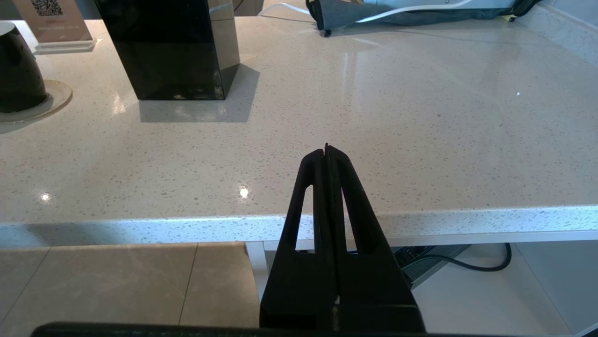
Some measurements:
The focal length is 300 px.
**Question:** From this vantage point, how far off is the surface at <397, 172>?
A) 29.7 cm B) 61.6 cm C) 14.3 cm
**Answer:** A)

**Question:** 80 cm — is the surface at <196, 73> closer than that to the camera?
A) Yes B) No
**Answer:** A)

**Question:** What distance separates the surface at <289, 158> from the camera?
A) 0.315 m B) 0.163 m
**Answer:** A)

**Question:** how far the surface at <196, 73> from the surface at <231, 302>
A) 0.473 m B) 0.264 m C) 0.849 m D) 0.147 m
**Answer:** C)

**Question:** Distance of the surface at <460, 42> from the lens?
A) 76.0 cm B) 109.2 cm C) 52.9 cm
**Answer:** C)

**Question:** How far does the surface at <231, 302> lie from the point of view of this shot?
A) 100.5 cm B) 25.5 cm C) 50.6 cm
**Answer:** A)

